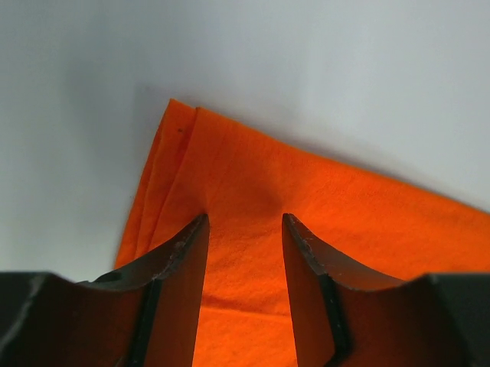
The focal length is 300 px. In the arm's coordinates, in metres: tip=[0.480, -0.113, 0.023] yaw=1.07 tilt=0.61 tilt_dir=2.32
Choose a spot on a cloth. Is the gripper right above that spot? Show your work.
Cloth: at (245, 252)
Spot straight below the gripper: (239, 214)
Offset right in the picture ~ 0.004 m
Offset up in the picture ~ -0.023 m
Picture right, in the arm's axes = (cos(yaw), sin(yaw)) = (cos(1.07), sin(1.07)) = (0.480, 0.877)
Picture up, in the arm's axes = (-sin(yaw), cos(yaw)) = (-0.877, 0.480)
Move = offset right * picture right + offset up * picture up = 0.004 * (0.480, 0.877) + (-0.023) * (-0.877, 0.480) = (0.022, -0.008) m
Target = tip + move = (0.480, -0.113) + (0.022, -0.008) = (0.502, -0.121) m
Distance to move = sqrt(0.022**2 + (-0.008)**2) = 0.023 m
Lined up (within 0.02 m)? 0.023 >= 0.02, so no
